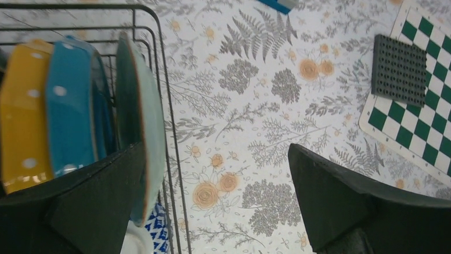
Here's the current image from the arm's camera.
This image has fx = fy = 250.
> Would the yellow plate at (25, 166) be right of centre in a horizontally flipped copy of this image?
yes
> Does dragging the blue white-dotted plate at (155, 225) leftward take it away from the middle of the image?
yes
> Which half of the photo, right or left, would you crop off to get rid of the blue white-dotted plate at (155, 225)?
left
